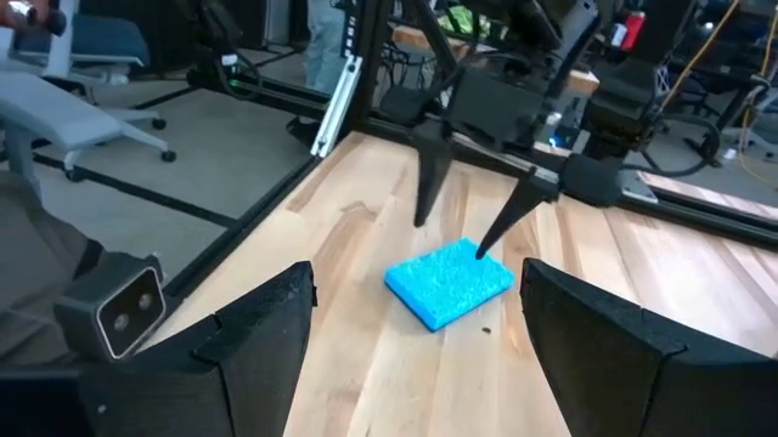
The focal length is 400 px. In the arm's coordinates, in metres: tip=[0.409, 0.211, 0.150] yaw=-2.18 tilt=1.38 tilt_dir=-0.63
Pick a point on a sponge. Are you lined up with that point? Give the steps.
Sponge: at (452, 285)
Going straight down, the gripper lands: below the picture
Offset right in the picture ≈ 0.063 m
Offset up in the picture ≈ 0.171 m
Picture right, in the arm's axes = (cos(yaw), sin(yaw)) = (cos(-2.18), sin(-2.18)) = (-0.572, -0.820)
Picture up, in the arm's axes = (-sin(yaw), cos(yaw)) = (0.820, -0.572)
Move = offset right · picture right + offset up · picture up = 0.063 · (-0.572, -0.820) + 0.171 · (0.820, -0.572) = (0.104, -0.149) m
Goal = tip + move = (0.409, 0.211) + (0.104, -0.149) = (0.513, 0.062) m
Length of the move = √(0.104² + (-0.149)²) = 0.182 m
Lined up (within 0.02 m)? 0.182 ≥ 0.02, so no
